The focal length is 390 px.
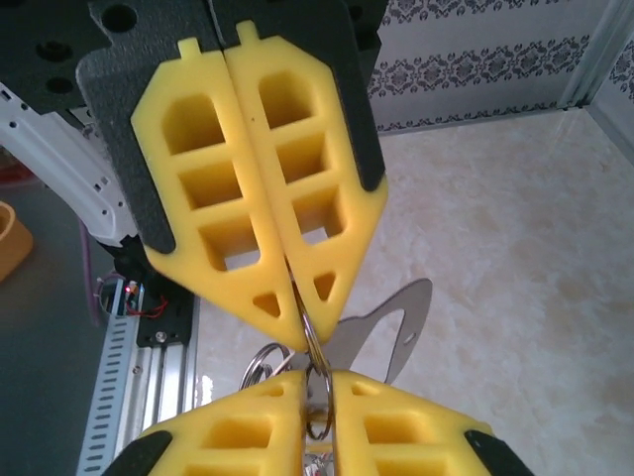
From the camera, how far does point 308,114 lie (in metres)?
0.08

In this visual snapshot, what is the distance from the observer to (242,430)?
7.2 centimetres

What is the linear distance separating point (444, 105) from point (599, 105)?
0.29 metres

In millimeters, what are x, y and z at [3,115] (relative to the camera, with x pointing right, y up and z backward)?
(-262, 106, -322)

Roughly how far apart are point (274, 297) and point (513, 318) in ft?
1.64

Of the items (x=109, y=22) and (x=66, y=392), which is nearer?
(x=109, y=22)

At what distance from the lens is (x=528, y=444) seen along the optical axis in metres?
0.42

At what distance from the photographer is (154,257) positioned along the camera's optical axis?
0.248 ft

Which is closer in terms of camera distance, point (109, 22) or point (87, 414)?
point (109, 22)

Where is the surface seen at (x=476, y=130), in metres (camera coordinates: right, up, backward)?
(0.293, 0.205, -0.711)

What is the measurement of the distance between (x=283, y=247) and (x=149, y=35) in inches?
1.85

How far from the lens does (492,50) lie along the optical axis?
0.68m

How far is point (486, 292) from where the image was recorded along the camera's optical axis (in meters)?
0.53

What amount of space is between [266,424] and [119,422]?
1.616ft

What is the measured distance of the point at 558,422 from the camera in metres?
0.43

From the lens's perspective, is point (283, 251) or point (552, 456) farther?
point (552, 456)

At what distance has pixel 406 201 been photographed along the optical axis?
2.057ft
